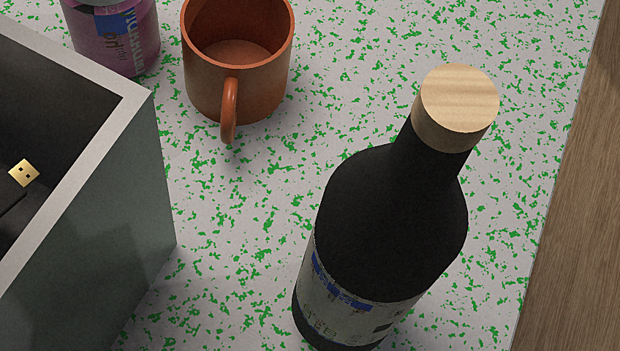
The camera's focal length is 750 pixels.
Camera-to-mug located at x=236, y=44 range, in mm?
631 millimetres.
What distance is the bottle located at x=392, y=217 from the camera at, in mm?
340 millimetres.
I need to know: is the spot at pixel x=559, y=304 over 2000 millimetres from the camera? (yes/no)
No.
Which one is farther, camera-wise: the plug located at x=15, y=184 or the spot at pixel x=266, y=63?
The spot at pixel x=266, y=63.
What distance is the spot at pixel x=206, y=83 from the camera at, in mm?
556 millimetres.
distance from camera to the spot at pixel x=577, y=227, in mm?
1427 millimetres.
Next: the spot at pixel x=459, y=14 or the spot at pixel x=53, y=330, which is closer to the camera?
The spot at pixel x=53, y=330.
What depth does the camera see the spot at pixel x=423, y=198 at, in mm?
327 millimetres.
